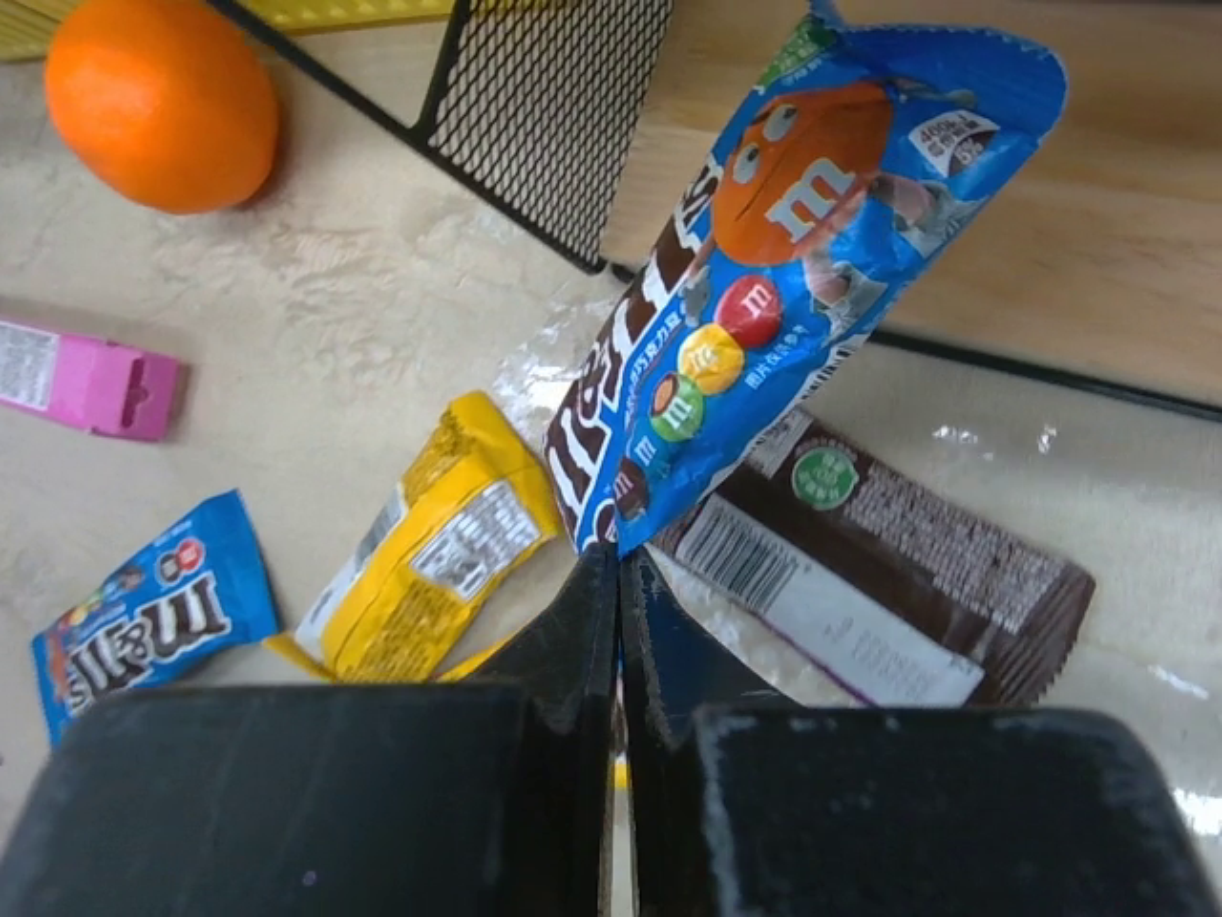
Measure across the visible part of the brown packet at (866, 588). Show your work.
Real size ≈ 5.4 cm
Endpoints: (822, 667), (924, 488)
Apparent size = sqrt((924 - 822)^2 + (667 - 488)^2) = 206 px
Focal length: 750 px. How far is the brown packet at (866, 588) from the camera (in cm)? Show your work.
Depth = focal length * real size / apparent size = 750 * 5.4 / 206 = 19.7 cm
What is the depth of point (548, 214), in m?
0.20
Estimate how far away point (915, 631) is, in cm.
19.0
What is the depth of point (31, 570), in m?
0.37
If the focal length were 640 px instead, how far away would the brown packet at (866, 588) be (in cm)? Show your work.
Depth = focal length * real size / apparent size = 640 * 5.4 / 206 = 16.8 cm
